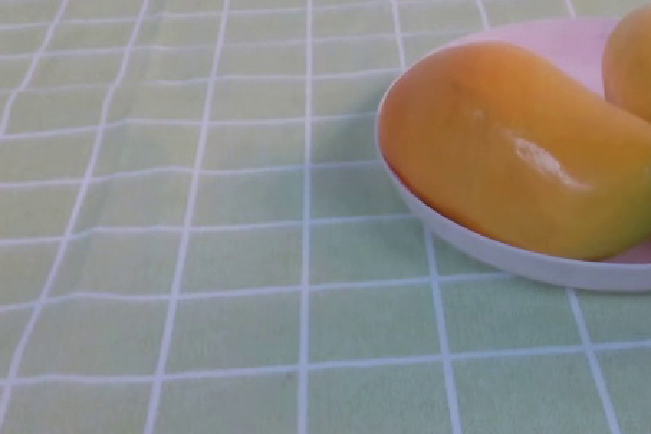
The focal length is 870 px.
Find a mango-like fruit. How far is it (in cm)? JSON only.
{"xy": [503, 142], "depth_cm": 29.1}
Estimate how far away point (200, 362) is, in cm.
29.7
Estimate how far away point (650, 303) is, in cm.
30.5
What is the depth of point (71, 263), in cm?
34.0
